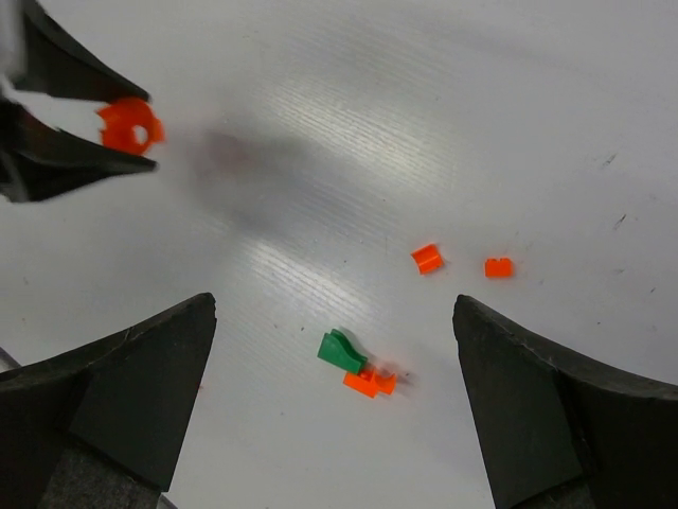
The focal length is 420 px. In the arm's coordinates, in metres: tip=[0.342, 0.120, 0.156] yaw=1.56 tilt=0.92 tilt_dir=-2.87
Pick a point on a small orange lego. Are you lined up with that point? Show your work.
Small orange lego: at (500, 267)
Spot straight below the gripper: (415, 279)
Gap right in the image ≈ 0.055 m
Gap up in the image ≈ 0.009 m
Image right, in the arm's axes = (cos(yaw), sin(yaw)) = (cos(1.56), sin(1.56)) = (0.011, 1.000)
Image up, in the arm's axes = (-sin(yaw), cos(yaw)) = (-1.000, 0.011)
Move = gap right * image right + gap up * image up = 0.055 * (0.011, 1.000) + 0.009 * (-1.000, 0.011) = (-0.008, 0.055) m
Target = tip + move = (0.342, 0.120) + (-0.008, 0.055) = (0.334, 0.175) m
Length of the move = sqrt((-0.008)^2 + 0.055^2) = 0.056 m
Lined up (within 0.02 m)? 0.056 >= 0.02, so no
